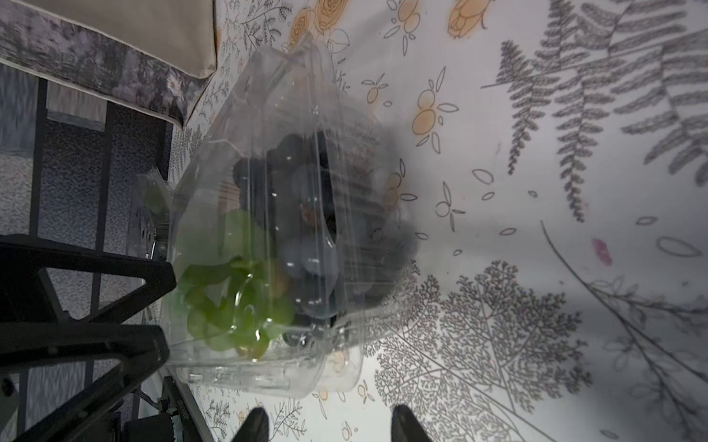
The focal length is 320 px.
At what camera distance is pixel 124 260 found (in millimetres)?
162

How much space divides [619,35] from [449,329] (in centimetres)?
10.9

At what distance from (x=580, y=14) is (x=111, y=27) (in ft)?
1.460

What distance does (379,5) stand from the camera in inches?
7.52

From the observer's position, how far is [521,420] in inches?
4.57

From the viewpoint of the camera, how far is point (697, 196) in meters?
0.094

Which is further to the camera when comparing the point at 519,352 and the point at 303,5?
the point at 303,5

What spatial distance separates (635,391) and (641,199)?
0.051 meters

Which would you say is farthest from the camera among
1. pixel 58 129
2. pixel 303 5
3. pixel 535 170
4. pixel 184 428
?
pixel 58 129

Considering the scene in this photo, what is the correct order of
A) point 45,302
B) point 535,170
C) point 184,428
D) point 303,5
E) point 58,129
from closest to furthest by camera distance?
point 535,170, point 45,302, point 303,5, point 184,428, point 58,129

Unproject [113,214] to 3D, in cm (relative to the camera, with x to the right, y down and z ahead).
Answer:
(-45.6, -1.1, 56.8)

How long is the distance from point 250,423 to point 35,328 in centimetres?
7.8

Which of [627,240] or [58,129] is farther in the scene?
[58,129]

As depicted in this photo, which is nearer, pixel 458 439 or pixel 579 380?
pixel 579 380

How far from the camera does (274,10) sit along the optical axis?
11.49 inches

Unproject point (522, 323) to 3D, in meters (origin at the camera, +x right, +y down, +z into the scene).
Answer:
(0.060, 0.035, 0.120)

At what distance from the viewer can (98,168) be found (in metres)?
0.548

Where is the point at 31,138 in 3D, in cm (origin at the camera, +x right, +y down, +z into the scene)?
(-52.7, -12.6, 48.4)

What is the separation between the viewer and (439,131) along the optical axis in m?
0.154

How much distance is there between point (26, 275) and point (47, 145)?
0.520m

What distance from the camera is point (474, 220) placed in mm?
137

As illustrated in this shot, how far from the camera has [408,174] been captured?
0.164m
